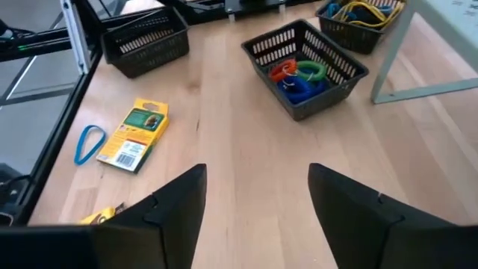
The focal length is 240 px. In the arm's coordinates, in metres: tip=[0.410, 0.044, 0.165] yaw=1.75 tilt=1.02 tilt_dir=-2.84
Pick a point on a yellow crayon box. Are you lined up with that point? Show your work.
Yellow crayon box: pixel (125, 152)
Spot straight below the gripper: (279, 253)
Offset right in the image ≈ -0.205 m
Offset up in the image ≈ 0.134 m
Image right, in the arm's axes = (cos(yaw), sin(yaw)) = (cos(1.75), sin(1.75)) = (-0.178, 0.984)
Image up, in the arm's axes = (-sin(yaw), cos(yaw)) = (-0.984, -0.178)
Move = offset right × image right + offset up × image up = -0.205 × (-0.178, 0.984) + 0.134 × (-0.984, -0.178) = (-0.095, -0.226) m
Goal = tip + move = (0.410, 0.044) + (-0.095, -0.226) = (0.315, -0.182) m
Length of the move = √((-0.095)² + (-0.226)²) = 0.245 m
Lined up (within 0.02 m)? 0.245 ≥ 0.02, so no
